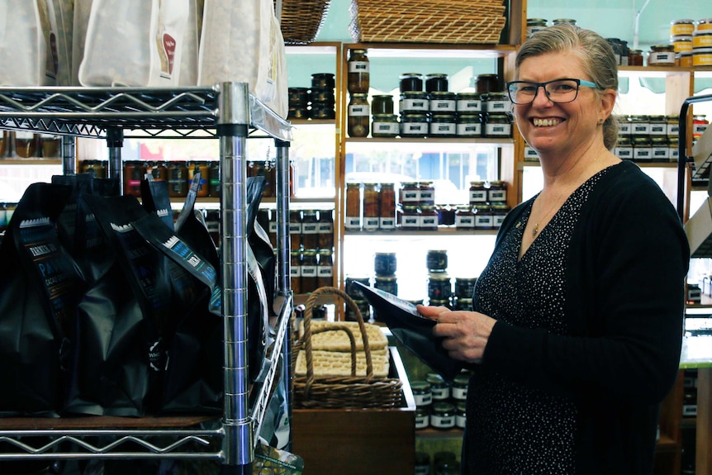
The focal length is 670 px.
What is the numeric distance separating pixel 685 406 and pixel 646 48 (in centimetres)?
221

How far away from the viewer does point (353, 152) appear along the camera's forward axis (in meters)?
4.02

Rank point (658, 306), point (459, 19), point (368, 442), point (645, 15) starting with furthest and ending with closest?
point (645, 15)
point (459, 19)
point (368, 442)
point (658, 306)

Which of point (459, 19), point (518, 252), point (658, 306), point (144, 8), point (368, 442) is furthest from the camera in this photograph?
point (459, 19)

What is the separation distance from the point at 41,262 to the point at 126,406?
24 centimetres

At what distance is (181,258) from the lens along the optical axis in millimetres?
928

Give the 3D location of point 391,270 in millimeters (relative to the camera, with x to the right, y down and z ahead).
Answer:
(183, 172, 3473)

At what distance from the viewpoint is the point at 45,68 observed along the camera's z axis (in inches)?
37.0

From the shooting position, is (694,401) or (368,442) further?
(694,401)

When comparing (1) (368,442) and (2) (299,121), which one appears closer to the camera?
(1) (368,442)

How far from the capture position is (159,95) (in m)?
0.89

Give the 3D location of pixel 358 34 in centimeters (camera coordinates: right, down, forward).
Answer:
(1, -104, 342)

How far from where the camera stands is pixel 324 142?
13.0 ft

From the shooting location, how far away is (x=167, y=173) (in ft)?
10.7

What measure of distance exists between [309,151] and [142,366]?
3.06 metres

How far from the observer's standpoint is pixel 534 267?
1.28 meters

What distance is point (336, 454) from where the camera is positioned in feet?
6.91

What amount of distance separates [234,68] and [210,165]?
2.39 meters

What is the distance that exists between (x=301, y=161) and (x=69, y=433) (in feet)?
10.3

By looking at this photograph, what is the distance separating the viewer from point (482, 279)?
57.8 inches

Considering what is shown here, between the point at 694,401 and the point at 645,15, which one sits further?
the point at 645,15

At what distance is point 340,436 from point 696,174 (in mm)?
1667

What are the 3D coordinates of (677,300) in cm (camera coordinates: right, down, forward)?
(54, 11, 112)
